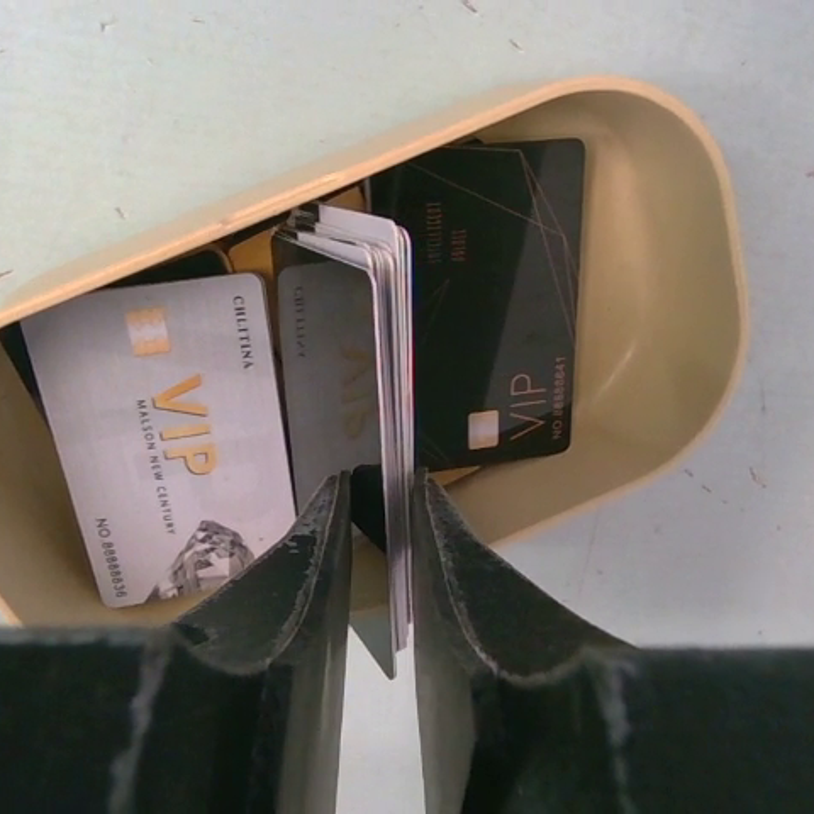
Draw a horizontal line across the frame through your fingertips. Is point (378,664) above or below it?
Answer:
below
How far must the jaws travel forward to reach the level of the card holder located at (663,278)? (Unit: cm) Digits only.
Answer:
7.1
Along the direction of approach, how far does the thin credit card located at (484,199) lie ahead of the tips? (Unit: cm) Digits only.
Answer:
6.9
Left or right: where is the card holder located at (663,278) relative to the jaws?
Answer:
right
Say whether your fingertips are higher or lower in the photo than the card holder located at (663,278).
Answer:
lower
